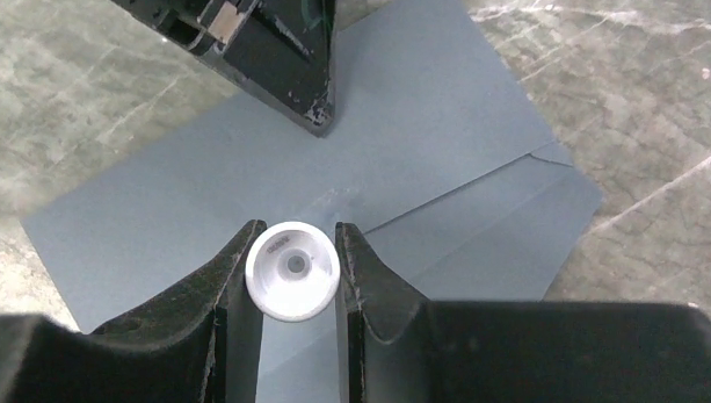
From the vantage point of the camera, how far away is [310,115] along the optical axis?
0.206 m

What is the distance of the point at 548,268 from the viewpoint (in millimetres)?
229

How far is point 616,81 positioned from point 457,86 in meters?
0.076

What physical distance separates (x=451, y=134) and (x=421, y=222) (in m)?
0.043

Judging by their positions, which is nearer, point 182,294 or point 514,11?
point 182,294

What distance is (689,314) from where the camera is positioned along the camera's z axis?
0.036 metres

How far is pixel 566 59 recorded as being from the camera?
0.239 m

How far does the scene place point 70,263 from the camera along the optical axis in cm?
21.1

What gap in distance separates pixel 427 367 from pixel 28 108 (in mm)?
240

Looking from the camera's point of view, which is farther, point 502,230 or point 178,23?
point 502,230

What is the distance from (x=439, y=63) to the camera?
23.3 cm

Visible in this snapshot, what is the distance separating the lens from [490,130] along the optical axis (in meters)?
0.232

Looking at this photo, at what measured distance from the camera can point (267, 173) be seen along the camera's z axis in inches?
8.73

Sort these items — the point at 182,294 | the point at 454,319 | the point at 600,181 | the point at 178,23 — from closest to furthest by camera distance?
the point at 454,319
the point at 182,294
the point at 178,23
the point at 600,181

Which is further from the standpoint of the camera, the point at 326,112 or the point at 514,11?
the point at 514,11

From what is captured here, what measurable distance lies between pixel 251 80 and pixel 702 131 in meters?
0.210

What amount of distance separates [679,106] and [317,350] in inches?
7.90

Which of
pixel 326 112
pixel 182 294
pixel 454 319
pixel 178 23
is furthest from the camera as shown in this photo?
pixel 326 112

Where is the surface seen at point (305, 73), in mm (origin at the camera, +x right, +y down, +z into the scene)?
(-20, -50, 192)

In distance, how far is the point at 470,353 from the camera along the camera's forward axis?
0.033m

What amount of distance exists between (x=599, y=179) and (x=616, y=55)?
0.199 feet

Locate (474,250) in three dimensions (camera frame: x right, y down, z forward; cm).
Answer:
(5.2, 2.1, 22.7)

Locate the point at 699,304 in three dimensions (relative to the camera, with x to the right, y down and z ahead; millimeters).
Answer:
(151, 45, 233)
